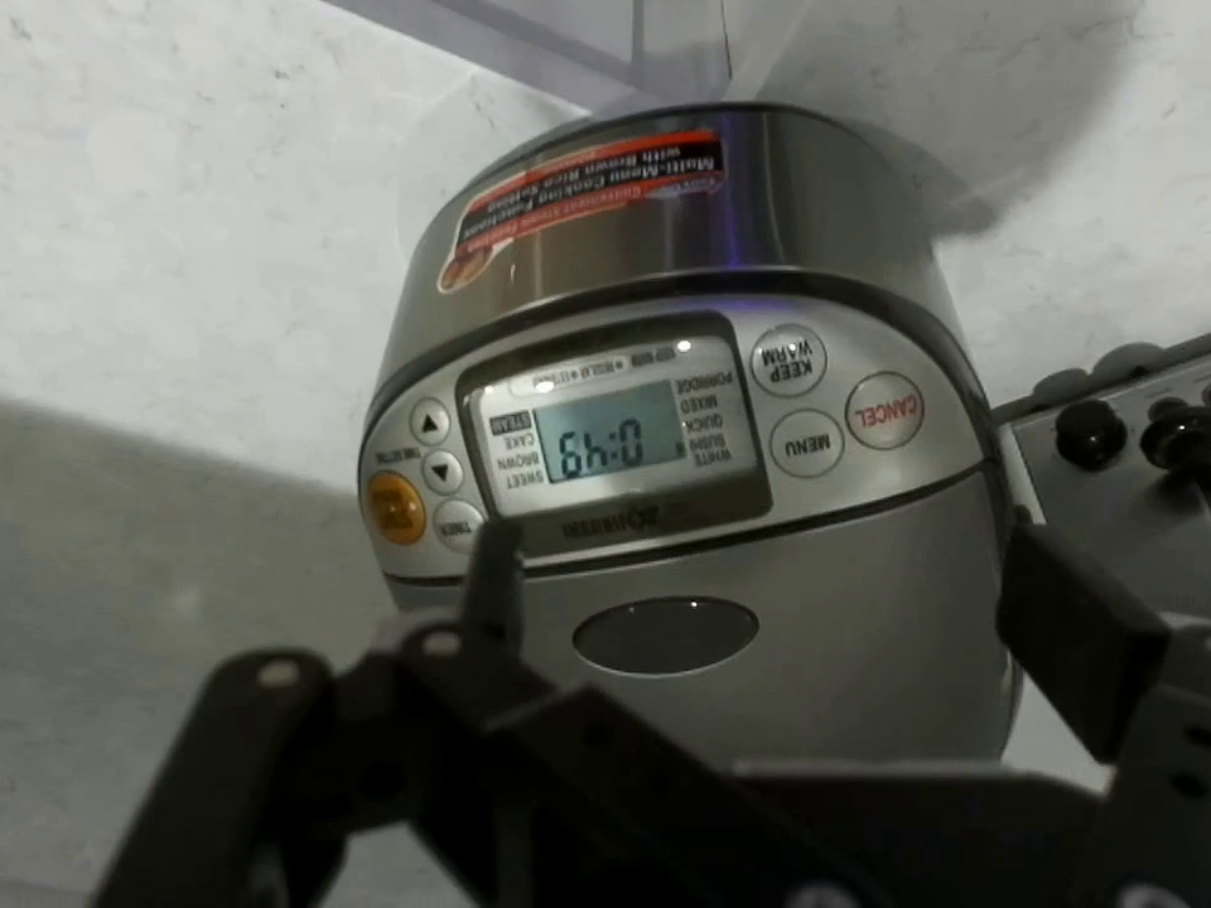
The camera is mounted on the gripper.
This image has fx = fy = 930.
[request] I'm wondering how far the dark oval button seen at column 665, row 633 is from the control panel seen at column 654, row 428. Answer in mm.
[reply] 67 mm.
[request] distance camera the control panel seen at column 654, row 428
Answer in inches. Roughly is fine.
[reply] 11 in.
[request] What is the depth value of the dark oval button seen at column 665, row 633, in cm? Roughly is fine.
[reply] 29 cm.
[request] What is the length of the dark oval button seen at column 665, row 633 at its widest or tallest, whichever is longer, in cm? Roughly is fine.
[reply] 6 cm.
